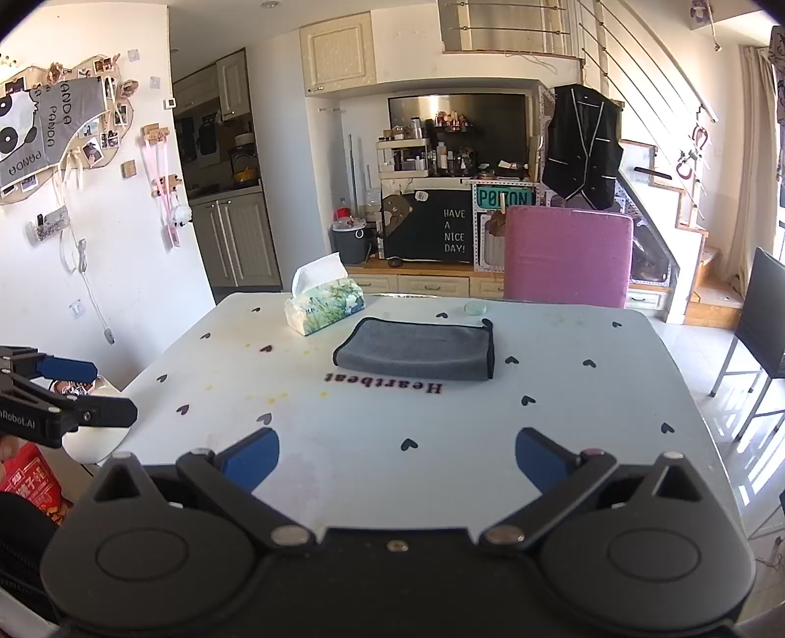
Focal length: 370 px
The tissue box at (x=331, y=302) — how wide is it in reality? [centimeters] Maybe 9.4cm.
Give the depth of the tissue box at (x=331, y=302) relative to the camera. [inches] The depth is 32.7in.
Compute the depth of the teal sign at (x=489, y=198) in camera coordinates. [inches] 80.1in.
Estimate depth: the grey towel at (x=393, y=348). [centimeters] The depth is 72.5cm.
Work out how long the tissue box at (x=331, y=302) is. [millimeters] Approximately 191mm.
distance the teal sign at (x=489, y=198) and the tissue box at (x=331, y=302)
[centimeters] Roughly 158.2cm.
